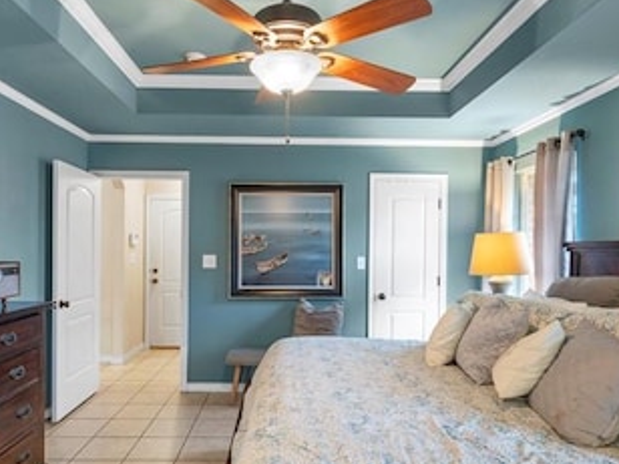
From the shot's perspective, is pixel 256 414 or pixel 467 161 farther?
pixel 467 161

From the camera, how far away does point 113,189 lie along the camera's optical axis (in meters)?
5.60

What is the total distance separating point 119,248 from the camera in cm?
582

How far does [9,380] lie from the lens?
7.68 ft

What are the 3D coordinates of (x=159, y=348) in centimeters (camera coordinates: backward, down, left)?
(-645, 158, 204)

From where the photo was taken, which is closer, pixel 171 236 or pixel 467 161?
pixel 467 161

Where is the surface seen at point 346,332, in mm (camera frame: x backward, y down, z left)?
(-4675, 970, -335)

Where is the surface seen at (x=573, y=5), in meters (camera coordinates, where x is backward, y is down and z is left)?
(-2.27, -1.00, -1.16)

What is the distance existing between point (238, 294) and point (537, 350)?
10.1 feet

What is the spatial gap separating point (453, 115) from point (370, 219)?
4.16ft

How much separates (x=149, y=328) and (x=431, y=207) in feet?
13.2

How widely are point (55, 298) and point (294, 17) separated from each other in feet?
9.73

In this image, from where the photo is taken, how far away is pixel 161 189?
654cm

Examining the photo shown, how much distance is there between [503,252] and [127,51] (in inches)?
116

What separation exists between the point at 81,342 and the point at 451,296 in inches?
135

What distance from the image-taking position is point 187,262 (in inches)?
179

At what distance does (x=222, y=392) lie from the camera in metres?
4.52

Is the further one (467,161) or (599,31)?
(467,161)

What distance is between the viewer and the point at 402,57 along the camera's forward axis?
3.38 metres

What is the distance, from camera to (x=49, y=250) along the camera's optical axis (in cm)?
382

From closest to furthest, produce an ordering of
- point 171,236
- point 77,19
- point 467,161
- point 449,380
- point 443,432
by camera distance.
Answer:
point 443,432, point 449,380, point 77,19, point 467,161, point 171,236

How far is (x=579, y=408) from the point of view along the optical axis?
5.31 ft

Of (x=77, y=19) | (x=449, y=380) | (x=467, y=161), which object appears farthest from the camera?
(x=467, y=161)
